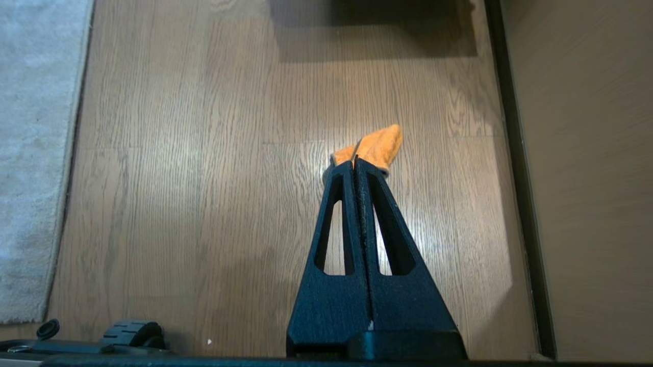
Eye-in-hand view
The range from the camera to the cloth near (380, 145) is 620 mm.
Point (32, 73) and point (630, 225) differ in depth, and the closer of them is point (630, 225).
The estimated depth of point (312, 194) from the camera is 652 mm.
